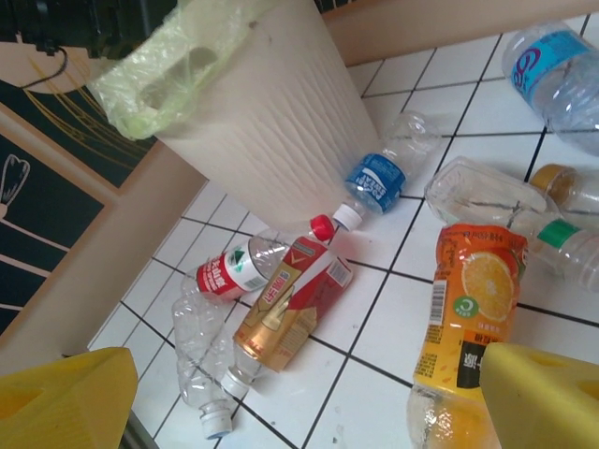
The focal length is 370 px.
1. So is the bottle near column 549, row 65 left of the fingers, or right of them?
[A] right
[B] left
[A]
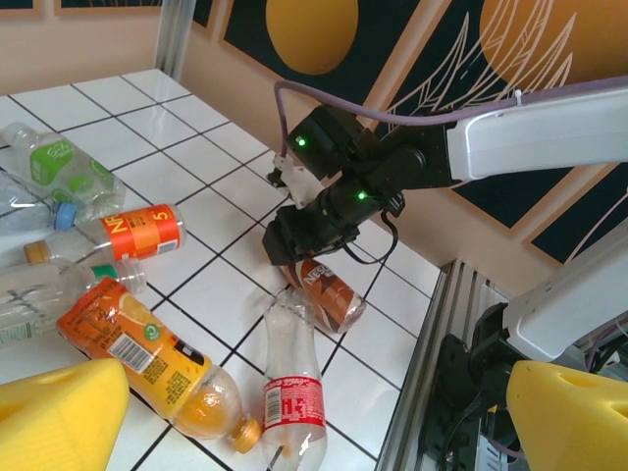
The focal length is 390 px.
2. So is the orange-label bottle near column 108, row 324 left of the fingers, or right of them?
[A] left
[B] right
[A]
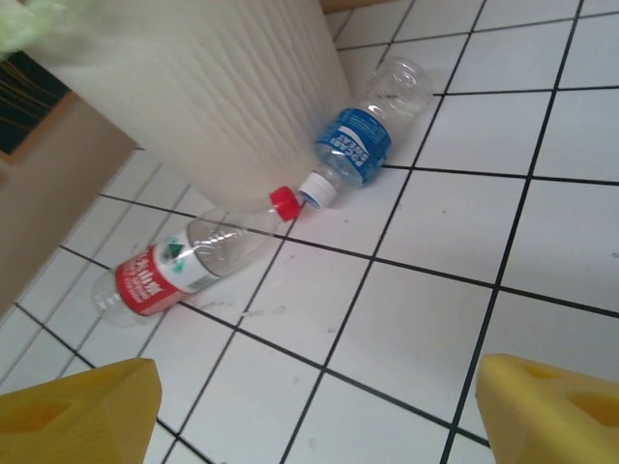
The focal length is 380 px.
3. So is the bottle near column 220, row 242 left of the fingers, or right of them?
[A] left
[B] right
[A]
